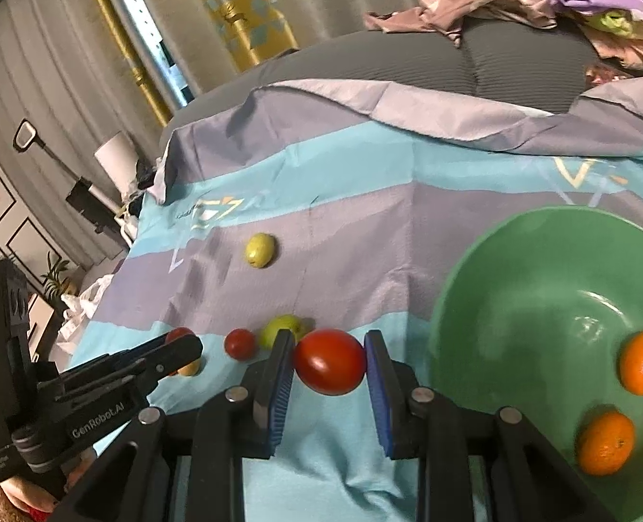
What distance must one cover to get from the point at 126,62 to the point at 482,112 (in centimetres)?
128.3

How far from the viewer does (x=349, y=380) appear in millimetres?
106

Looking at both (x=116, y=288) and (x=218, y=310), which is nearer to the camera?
(x=218, y=310)

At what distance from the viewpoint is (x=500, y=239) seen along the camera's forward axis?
167 millimetres

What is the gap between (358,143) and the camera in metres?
0.483

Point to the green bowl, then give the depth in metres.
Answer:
(485,287), 0.179 metres

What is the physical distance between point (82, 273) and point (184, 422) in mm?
2692

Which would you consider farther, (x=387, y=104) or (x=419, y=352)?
(x=387, y=104)

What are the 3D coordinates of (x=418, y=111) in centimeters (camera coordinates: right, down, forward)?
(15.2, -24.0, 41.0)

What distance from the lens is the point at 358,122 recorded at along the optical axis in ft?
1.585

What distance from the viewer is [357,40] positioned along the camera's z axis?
45.7cm

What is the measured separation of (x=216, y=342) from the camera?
0.306m

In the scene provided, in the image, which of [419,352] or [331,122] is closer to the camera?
[419,352]

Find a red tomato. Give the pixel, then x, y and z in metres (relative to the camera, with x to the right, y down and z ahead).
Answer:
(330, 361), at (0.003, 0.038, 0.105)

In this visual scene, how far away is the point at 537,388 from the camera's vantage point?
0.150 m

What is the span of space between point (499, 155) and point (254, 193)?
0.401 metres

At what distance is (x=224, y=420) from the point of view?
65 mm

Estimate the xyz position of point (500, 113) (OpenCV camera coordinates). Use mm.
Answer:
(262, -221, 338)

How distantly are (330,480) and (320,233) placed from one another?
0.263 m
